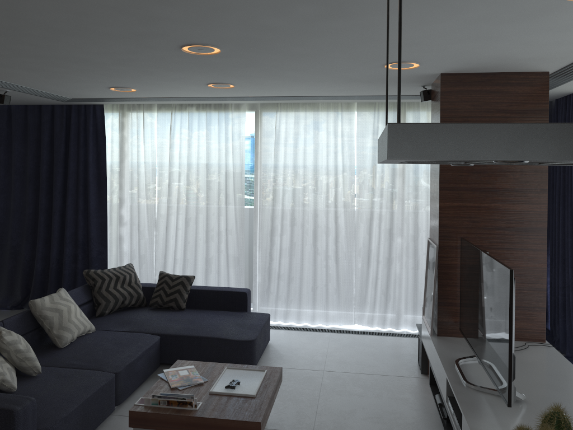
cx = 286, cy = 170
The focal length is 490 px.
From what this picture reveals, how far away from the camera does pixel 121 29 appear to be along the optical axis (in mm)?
2750

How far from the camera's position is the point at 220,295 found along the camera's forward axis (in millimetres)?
5221

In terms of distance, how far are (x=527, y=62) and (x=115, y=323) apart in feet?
13.6

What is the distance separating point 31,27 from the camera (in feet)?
8.99

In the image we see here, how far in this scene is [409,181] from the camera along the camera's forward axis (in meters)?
5.56

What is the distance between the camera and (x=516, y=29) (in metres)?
2.65

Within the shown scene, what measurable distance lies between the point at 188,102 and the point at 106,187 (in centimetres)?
150

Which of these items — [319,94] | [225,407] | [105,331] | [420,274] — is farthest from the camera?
[420,274]

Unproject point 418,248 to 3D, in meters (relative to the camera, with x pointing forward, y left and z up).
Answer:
(5.49, -1.46, -0.86)

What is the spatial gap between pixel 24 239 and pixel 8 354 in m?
3.15

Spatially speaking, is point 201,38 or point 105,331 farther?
point 105,331

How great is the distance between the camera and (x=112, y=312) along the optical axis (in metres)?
5.01

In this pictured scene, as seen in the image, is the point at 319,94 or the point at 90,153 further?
the point at 90,153

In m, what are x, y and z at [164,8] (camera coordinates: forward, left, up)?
(2.38, 0.59, 0.78)

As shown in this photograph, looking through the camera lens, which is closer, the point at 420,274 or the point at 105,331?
the point at 105,331

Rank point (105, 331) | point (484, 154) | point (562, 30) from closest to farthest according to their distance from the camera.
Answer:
point (484, 154)
point (562, 30)
point (105, 331)

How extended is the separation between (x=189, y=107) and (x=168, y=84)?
1416mm

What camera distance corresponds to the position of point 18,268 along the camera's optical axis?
6206mm

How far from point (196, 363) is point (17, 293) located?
12.2 feet

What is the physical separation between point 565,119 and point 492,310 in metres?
2.92

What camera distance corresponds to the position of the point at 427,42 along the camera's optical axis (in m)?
2.95

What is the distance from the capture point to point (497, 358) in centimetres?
273

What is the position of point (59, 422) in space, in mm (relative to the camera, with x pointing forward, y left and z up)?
(2898, 1334, -1474)
